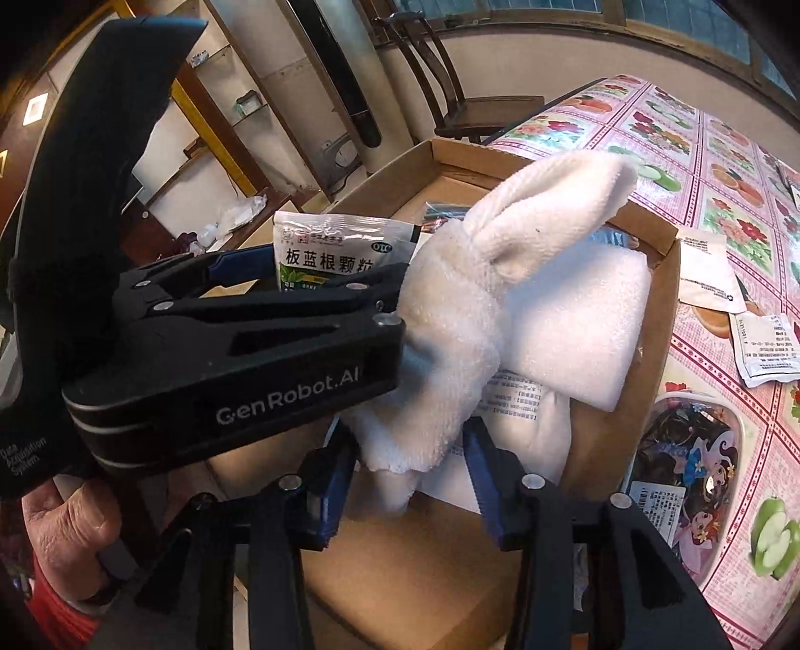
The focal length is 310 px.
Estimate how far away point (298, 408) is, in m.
0.064
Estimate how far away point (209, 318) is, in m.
0.070
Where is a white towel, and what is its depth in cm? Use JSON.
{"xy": [559, 199], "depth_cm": 7.2}
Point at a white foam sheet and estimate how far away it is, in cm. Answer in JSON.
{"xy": [573, 319], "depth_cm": 10.0}
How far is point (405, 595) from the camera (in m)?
0.113
